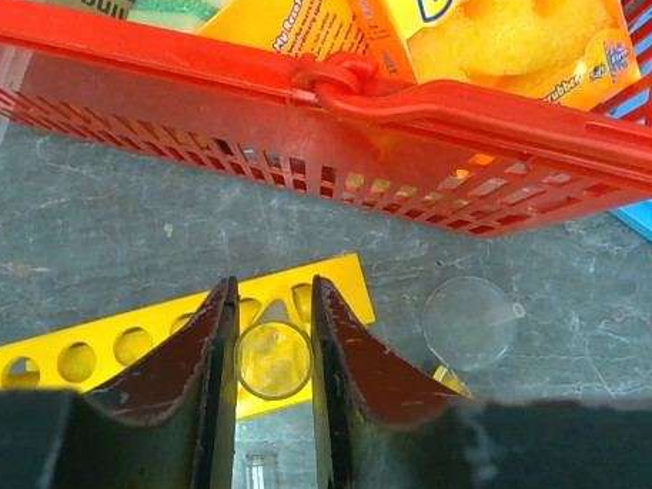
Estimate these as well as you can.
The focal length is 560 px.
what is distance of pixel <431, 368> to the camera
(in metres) 0.387
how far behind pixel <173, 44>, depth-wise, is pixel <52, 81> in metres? 0.088
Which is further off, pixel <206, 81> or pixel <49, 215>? pixel <49, 215>
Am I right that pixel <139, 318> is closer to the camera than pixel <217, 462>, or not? No.
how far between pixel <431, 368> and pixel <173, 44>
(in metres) 0.285
